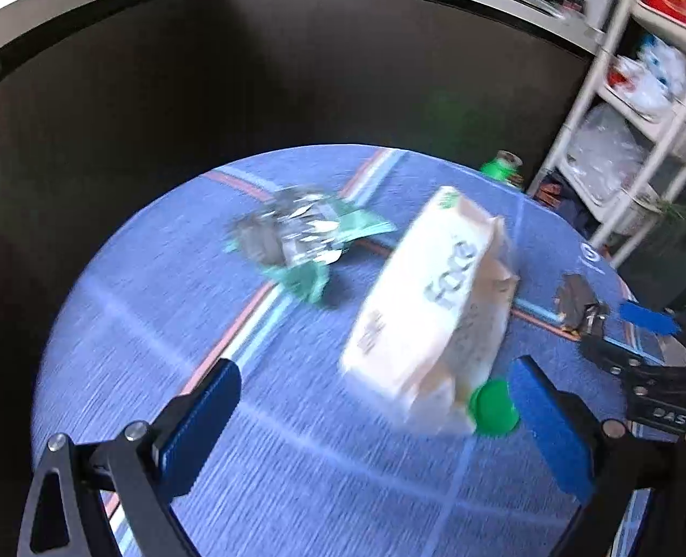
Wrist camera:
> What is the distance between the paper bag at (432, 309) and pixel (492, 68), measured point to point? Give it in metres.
Approximately 0.996 m.
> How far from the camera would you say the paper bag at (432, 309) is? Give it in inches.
Depth: 6.2 in.
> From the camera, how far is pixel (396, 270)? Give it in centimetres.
About 17.5 cm.
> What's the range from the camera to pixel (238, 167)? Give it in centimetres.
Maybe 30.9 cm.
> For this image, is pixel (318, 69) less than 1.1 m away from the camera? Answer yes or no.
yes
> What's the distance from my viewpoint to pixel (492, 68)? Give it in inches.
31.0 in.
